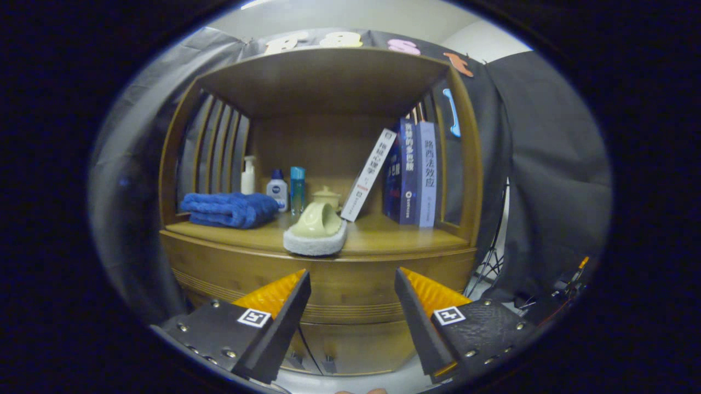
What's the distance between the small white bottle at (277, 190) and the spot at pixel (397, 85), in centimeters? My estimate is 45.7 cm.
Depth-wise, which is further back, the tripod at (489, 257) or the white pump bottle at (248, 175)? The tripod is more distant.
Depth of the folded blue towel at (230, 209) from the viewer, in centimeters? 25.3 cm.
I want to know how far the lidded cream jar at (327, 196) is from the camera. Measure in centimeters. Close to 44.7 cm.
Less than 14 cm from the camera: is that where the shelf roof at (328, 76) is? no
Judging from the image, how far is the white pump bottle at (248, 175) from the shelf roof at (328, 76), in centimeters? That's roughly 37.8 cm.
